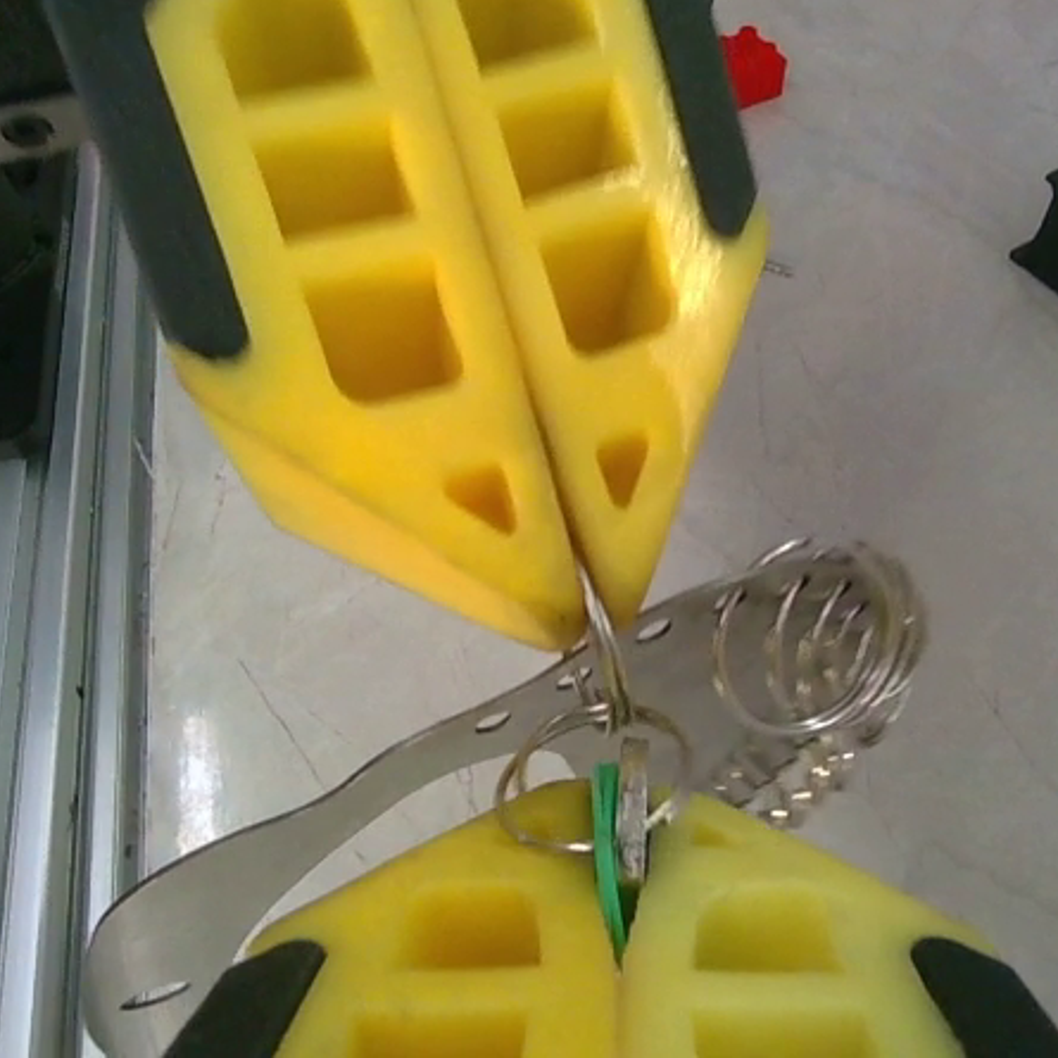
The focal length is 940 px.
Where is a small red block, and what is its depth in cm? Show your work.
Location: (752, 60)
Edge pixels: (744, 26), (768, 99)
Apparent size = √((768 - 744)² + (99 - 26)²) = 77 px
Real size ≈ 3.5 cm
Distance = focal length × real size / apparent size = 940 × 3.5 / 77 = 42.7 cm
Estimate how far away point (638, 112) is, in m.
0.078
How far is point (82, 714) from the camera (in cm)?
28.6
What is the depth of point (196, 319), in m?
0.069
